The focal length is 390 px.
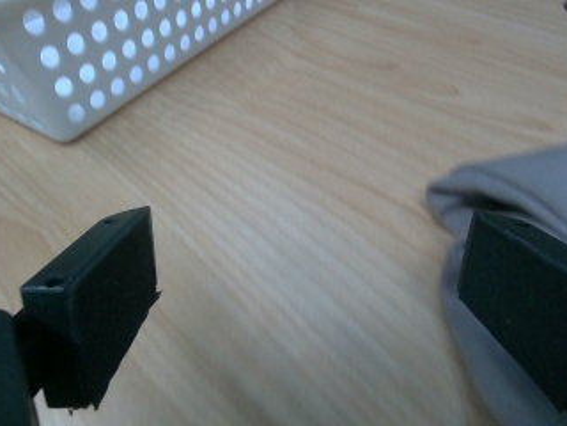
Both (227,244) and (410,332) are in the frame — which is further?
(227,244)

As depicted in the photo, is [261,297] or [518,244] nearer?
[518,244]

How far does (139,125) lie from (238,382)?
150mm

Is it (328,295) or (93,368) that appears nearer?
(93,368)

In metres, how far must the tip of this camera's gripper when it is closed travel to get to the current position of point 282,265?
0.040

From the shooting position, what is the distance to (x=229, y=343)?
13.0cm

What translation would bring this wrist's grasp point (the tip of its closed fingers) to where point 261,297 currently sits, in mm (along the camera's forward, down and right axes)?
(28, 24, -13)

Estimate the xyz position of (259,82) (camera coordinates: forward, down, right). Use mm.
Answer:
(234, -79, -15)

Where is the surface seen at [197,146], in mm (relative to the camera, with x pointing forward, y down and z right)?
(197, -34, -44)

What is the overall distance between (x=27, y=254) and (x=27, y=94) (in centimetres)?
7.5

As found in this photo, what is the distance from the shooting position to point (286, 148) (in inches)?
7.64

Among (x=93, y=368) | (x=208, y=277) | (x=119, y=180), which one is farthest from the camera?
(x=119, y=180)

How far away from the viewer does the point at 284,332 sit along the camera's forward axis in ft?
0.434

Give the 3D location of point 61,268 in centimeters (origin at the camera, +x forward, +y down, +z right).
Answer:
(6.6, 1.0, -3.9)

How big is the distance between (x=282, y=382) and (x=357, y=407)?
24mm

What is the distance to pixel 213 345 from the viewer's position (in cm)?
13.0

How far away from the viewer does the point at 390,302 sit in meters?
0.139

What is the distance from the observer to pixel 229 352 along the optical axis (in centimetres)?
12.8

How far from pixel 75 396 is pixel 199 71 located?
0.217 meters

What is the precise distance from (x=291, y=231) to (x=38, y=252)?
0.106 m

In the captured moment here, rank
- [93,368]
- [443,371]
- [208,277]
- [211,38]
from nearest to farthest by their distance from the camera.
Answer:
[93,368] → [443,371] → [208,277] → [211,38]

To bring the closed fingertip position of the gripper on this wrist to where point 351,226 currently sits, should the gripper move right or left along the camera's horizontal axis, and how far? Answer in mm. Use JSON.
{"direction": "right", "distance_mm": 24}

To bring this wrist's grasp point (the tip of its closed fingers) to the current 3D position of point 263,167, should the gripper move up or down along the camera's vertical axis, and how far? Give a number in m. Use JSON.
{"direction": "up", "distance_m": 0.028}

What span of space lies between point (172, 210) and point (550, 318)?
0.140 meters

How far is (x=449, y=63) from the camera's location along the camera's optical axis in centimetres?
24.4

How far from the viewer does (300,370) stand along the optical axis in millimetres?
124

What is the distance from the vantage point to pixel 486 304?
0.087m
